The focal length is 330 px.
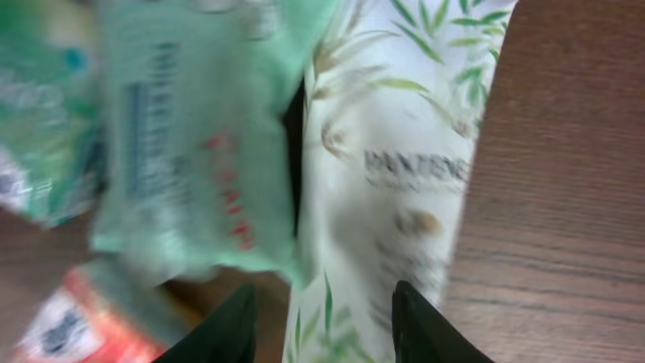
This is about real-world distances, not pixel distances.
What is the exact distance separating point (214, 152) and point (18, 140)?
6.6cm

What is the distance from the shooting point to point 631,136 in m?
0.14

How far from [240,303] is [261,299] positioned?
0.07 metres

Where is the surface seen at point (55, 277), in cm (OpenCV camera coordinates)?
(-12.1, 4.5, 14.8)

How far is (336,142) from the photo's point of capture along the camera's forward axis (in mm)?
102

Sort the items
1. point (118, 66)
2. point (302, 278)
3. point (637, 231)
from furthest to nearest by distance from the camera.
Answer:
point (637, 231), point (302, 278), point (118, 66)

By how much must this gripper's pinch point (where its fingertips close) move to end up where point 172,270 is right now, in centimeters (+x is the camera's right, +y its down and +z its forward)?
(-4.3, -0.8, 0.2)

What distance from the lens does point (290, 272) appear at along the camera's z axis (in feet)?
0.39

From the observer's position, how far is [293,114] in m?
0.13

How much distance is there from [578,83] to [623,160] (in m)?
0.04

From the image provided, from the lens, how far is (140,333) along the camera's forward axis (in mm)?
123

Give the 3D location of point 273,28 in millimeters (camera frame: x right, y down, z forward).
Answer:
(-12, -40, 86)

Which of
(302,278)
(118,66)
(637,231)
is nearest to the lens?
(118,66)

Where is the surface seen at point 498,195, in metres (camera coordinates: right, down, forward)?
(0.077, 0.006, 0.140)

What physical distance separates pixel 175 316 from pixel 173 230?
2.51 inches

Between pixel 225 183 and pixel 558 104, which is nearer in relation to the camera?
pixel 225 183

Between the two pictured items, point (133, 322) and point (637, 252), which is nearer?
point (133, 322)

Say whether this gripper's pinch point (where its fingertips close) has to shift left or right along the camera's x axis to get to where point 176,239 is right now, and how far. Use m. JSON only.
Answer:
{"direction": "left", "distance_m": 0.042}

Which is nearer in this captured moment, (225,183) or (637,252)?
(225,183)

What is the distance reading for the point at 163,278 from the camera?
0.317 feet

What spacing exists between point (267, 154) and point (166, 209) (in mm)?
36

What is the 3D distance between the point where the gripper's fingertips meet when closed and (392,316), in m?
0.02

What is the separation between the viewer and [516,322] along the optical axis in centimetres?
15.2

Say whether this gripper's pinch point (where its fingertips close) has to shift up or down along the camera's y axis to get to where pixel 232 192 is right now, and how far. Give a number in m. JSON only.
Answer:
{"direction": "up", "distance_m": 0.031}

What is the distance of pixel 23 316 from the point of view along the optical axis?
152 millimetres

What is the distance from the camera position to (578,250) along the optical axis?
0.14 meters
